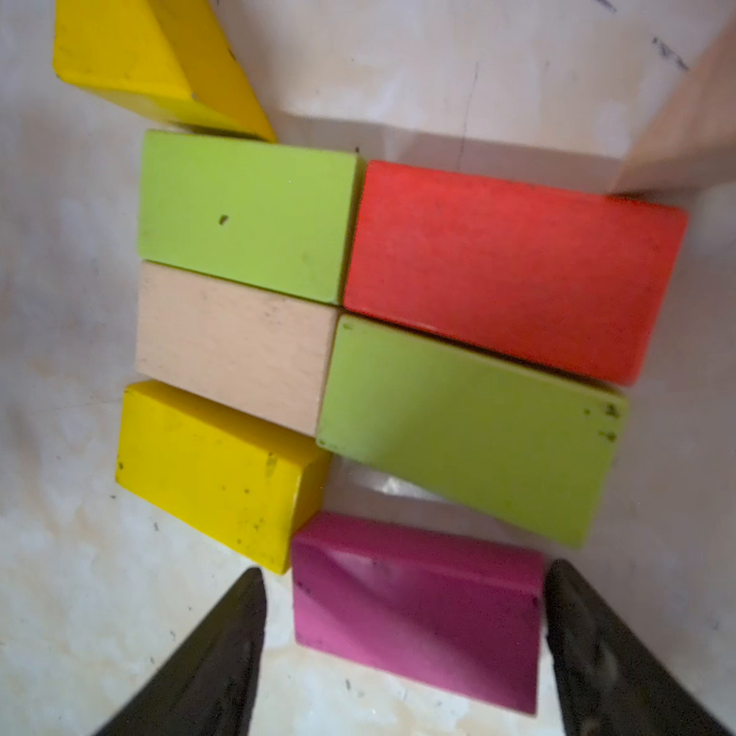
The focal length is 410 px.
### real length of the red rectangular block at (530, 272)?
approximately 5.8 cm

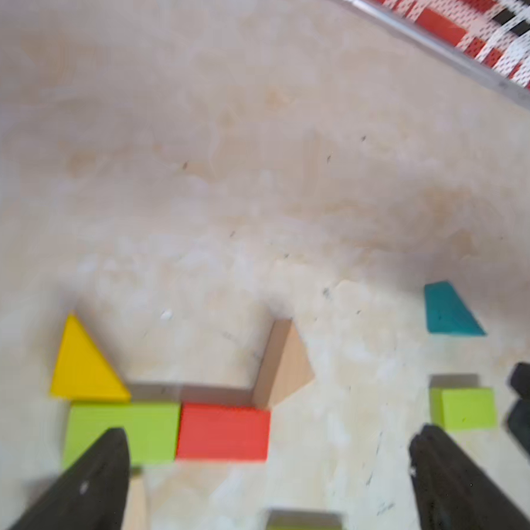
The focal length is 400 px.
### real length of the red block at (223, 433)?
approximately 5.7 cm

